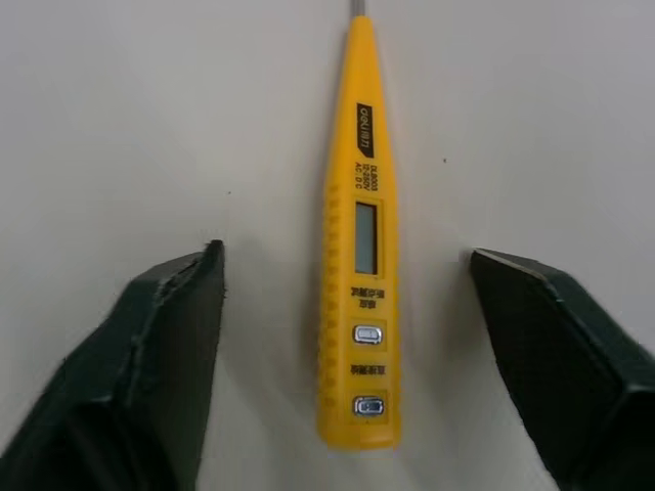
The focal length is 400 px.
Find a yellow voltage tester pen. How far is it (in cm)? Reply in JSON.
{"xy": [356, 235], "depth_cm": 9.2}
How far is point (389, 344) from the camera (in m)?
0.09
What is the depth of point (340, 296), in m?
0.09
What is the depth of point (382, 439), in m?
0.08
